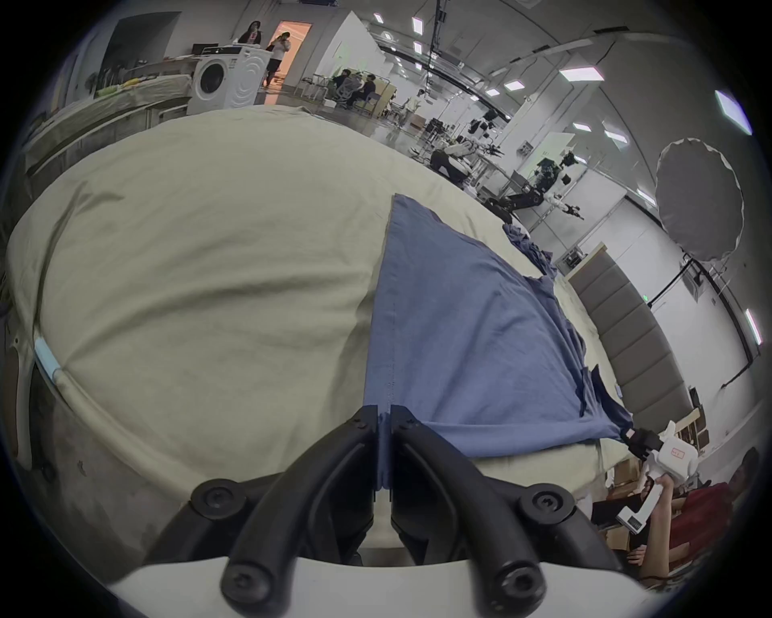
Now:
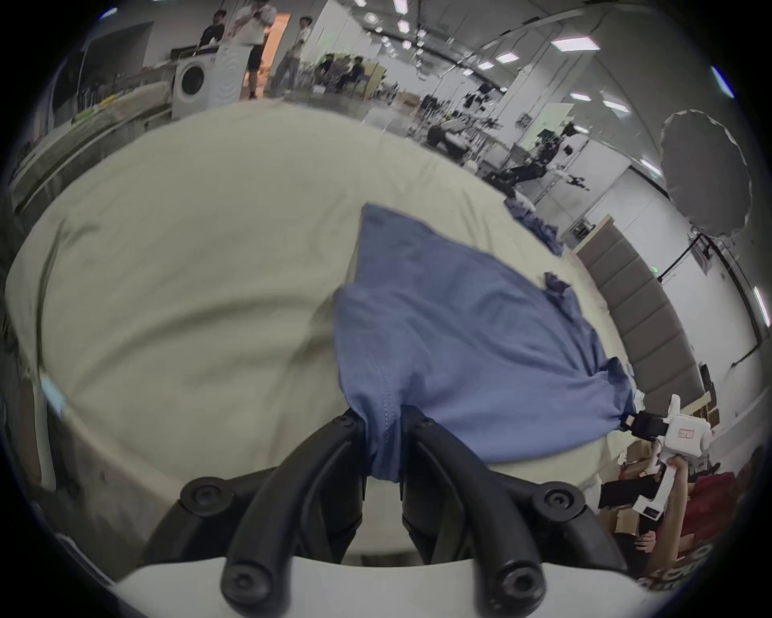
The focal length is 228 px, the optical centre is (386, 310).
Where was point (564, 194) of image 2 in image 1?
[559, 222]
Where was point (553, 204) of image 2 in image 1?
[547, 233]
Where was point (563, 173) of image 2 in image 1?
[560, 202]
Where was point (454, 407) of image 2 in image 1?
[468, 401]
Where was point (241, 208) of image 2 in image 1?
[266, 199]
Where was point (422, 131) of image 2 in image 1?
[426, 154]
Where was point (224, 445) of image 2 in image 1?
[241, 425]
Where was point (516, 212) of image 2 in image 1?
[514, 237]
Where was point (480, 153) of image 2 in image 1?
[480, 180]
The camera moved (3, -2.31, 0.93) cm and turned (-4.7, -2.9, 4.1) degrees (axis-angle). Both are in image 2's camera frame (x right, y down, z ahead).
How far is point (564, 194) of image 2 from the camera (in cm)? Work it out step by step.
In image 1: (559, 222)
Lens distortion: too large to triangulate
Estimated depth: about 233.2 cm
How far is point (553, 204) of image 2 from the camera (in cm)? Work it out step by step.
In image 1: (547, 233)
Lens distortion: too large to triangulate
Estimated depth: about 255.1 cm
